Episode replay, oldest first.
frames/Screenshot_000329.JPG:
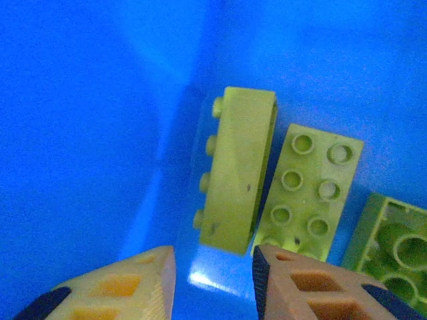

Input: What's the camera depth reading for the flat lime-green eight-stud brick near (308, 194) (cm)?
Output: 11.2 centimeters
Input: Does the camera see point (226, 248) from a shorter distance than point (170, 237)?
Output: yes
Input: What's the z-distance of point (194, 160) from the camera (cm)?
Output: 13.4 centimeters
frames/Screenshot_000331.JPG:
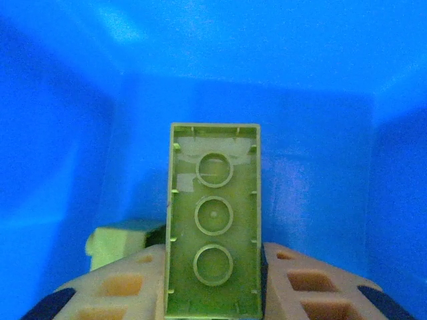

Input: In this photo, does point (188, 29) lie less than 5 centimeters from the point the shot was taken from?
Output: no
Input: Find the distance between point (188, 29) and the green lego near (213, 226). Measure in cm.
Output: 7.4 centimeters
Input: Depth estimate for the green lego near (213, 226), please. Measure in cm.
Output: 8.6 centimeters
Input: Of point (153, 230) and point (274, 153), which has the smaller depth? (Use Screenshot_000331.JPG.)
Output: point (153, 230)
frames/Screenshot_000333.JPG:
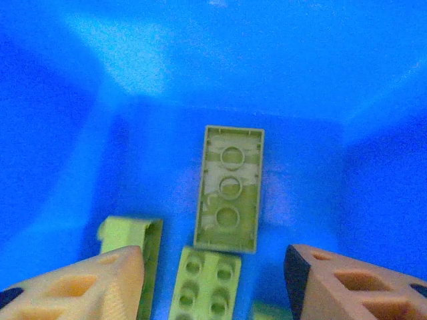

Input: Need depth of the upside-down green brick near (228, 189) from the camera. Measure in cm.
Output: 14.4 centimeters
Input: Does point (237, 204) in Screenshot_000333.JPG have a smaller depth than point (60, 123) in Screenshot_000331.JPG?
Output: no
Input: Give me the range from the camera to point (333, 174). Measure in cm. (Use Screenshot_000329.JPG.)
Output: 10.9 centimeters
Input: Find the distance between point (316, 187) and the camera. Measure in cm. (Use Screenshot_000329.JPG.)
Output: 11.2 centimeters
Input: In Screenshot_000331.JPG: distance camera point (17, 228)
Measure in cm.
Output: 8.4 centimeters
